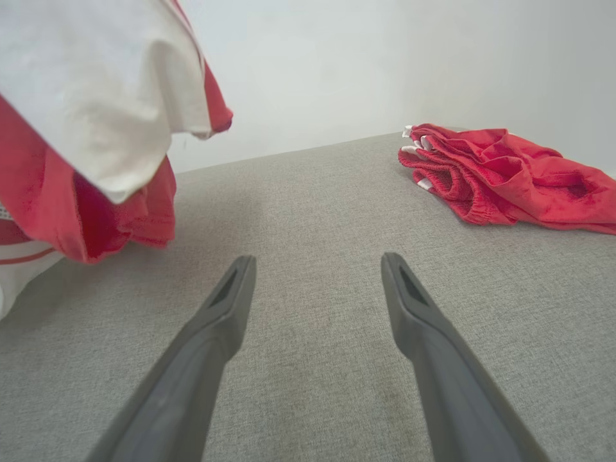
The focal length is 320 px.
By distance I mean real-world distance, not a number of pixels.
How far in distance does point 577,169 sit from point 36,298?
17.41 inches

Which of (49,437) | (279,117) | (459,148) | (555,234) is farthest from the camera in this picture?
(279,117)

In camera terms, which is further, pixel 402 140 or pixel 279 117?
pixel 279 117

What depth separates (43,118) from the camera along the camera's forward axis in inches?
4.89

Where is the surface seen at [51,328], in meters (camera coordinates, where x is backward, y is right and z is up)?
(-0.223, -0.181, -0.069)

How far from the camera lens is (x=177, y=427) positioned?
55mm

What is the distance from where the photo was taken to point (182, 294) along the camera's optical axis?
231mm

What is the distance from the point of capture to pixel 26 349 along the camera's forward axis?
21.2 centimetres

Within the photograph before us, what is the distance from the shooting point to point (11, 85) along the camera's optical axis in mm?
123

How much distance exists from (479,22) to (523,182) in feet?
1.73

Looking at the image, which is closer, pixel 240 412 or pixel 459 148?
pixel 240 412

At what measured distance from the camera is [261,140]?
639mm

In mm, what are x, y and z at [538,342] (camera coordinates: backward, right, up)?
(-166, 134, -65)

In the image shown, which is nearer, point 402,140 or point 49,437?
point 49,437

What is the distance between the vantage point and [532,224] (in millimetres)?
243

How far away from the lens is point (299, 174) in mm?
378

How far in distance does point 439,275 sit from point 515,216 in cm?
8.4

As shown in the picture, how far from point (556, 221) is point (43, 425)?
1.195 feet

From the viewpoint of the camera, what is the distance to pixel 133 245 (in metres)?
0.29

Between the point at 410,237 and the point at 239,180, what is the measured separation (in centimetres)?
22.6

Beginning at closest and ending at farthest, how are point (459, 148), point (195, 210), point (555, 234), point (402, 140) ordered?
1. point (555, 234)
2. point (459, 148)
3. point (195, 210)
4. point (402, 140)

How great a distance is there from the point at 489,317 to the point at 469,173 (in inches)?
4.75

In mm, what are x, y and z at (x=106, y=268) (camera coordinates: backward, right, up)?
(-268, -167, -31)
